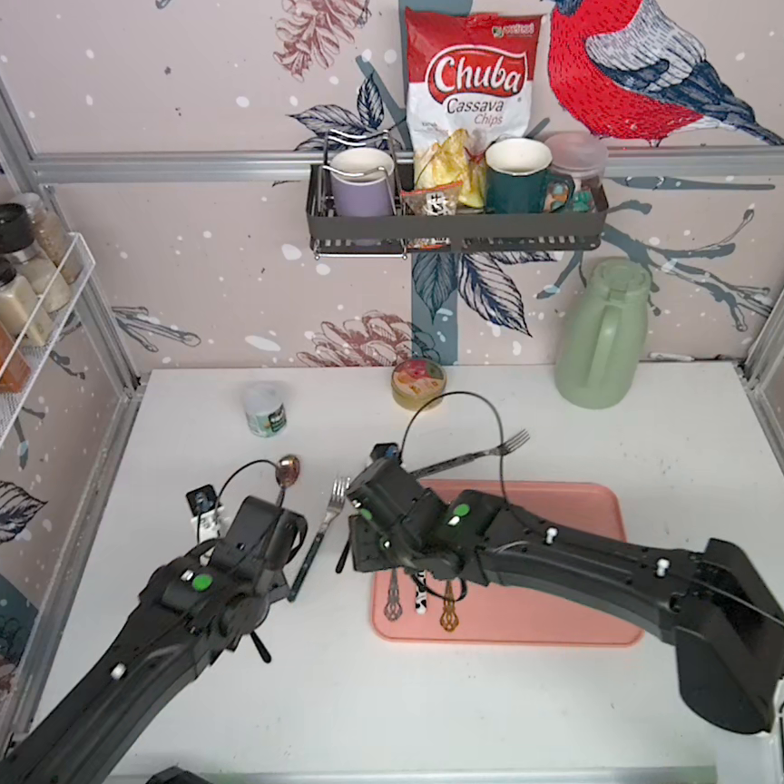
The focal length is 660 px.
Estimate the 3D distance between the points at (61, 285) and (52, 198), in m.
0.209
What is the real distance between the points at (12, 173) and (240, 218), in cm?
31.5
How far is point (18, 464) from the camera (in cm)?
95.2
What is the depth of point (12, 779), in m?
0.421
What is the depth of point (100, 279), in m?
1.113
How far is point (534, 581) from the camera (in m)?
0.574
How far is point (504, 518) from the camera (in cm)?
60.8
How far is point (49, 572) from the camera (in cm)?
102.7
